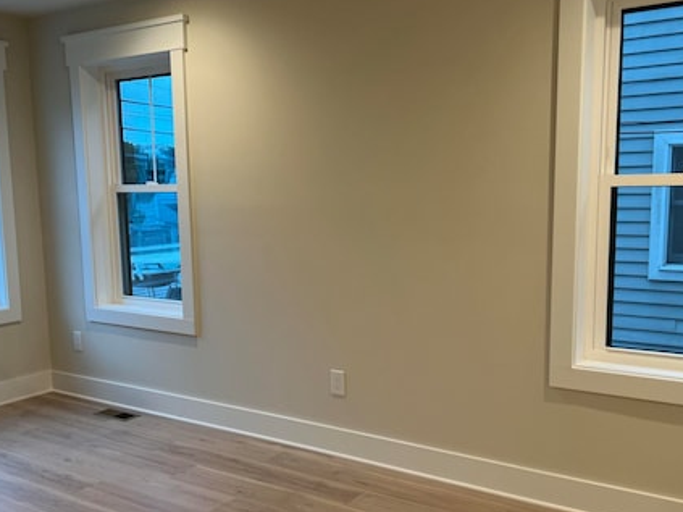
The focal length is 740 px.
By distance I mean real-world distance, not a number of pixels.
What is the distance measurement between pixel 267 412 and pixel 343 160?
140cm

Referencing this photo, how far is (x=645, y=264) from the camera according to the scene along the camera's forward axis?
9.93ft

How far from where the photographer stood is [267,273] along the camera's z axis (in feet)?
12.5

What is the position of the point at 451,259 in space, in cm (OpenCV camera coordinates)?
(48, 2, 326)

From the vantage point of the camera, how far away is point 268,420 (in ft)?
12.7

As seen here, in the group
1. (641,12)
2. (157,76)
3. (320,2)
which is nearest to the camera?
(641,12)

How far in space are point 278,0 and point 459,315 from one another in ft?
5.73

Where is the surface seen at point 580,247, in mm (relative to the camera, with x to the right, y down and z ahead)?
(944, -29, 3002)

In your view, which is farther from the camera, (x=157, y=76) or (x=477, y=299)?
(x=157, y=76)

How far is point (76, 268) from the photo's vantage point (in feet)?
15.0

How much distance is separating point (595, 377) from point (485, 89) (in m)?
1.25

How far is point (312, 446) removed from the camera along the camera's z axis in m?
3.73

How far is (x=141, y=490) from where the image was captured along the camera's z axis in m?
3.24

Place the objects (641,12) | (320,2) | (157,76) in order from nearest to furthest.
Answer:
1. (641,12)
2. (320,2)
3. (157,76)

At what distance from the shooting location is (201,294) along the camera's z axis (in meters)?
4.06

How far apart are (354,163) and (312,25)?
691 millimetres

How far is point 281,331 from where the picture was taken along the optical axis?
3.79 m

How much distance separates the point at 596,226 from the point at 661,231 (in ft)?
0.77

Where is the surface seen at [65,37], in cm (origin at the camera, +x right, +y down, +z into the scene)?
(-167, -132, 440)

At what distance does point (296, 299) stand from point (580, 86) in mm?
1646

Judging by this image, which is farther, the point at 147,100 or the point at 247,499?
the point at 147,100

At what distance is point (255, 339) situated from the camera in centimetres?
388
